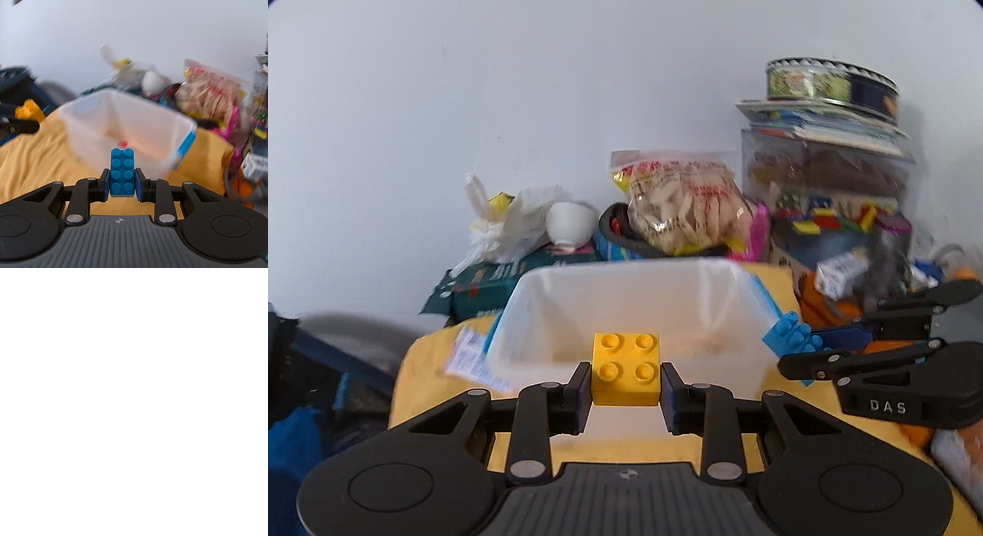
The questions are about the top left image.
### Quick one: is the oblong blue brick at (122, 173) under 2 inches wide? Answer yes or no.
Yes

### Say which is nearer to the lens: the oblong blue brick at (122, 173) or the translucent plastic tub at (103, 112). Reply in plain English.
The oblong blue brick, I think.

